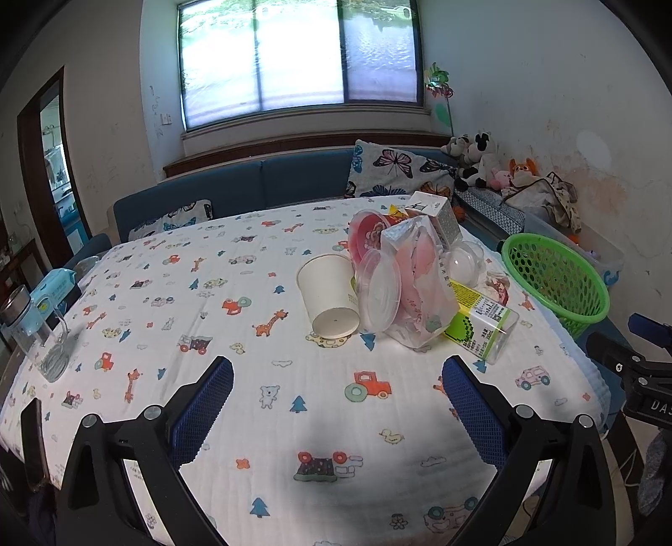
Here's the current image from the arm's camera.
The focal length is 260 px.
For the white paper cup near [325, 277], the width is 0.058 meters.
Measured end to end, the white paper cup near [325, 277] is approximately 0.101 meters.
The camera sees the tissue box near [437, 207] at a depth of 0.352 meters.
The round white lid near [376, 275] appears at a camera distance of 0.280 meters.
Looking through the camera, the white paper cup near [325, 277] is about 0.294 meters away.
